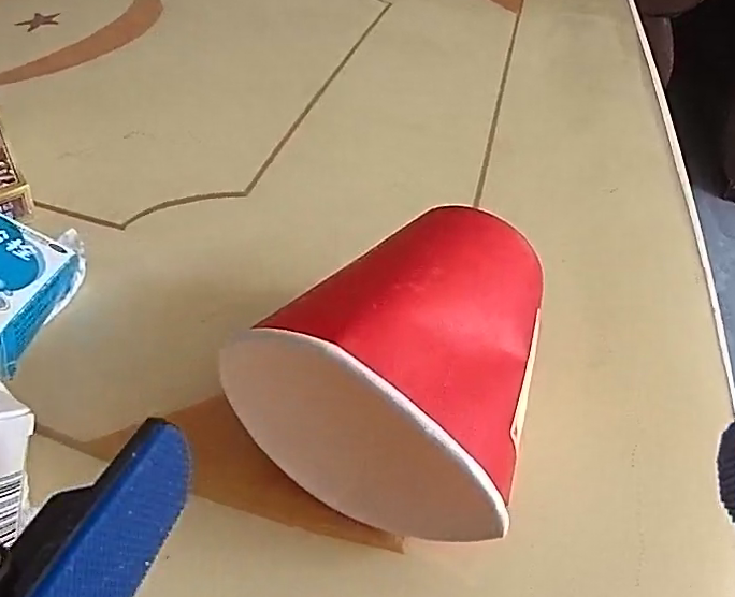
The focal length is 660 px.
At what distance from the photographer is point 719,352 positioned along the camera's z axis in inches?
9.39

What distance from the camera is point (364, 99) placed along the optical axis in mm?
362

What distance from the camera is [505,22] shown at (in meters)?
0.481

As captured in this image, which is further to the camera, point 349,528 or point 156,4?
point 156,4

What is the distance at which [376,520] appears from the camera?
175 millimetres

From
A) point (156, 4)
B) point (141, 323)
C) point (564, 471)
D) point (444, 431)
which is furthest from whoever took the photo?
point (156, 4)

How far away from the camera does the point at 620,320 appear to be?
0.816 ft

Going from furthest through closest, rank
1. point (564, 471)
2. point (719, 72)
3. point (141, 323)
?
point (719, 72)
point (141, 323)
point (564, 471)

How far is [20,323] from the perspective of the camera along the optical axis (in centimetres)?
18.7

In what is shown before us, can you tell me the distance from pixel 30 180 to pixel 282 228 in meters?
0.128

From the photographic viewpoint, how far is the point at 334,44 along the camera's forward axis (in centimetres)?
41.5

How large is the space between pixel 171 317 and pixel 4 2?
0.407m

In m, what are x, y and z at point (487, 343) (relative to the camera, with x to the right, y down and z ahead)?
(0.031, 0.012, 0.173)

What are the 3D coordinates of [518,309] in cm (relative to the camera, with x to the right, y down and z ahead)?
(4.4, 0.4, 19.0)

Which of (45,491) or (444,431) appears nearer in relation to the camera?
(444,431)

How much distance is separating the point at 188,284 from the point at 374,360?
0.121m

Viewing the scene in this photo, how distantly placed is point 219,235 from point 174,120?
100 millimetres

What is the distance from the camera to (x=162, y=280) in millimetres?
245

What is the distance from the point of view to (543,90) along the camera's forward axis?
0.394 metres

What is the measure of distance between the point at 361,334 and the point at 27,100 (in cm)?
29.6

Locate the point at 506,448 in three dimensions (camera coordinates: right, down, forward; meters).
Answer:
(0.034, 0.038, 0.162)

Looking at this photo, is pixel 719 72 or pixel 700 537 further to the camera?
pixel 719 72

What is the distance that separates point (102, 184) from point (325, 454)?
0.185m
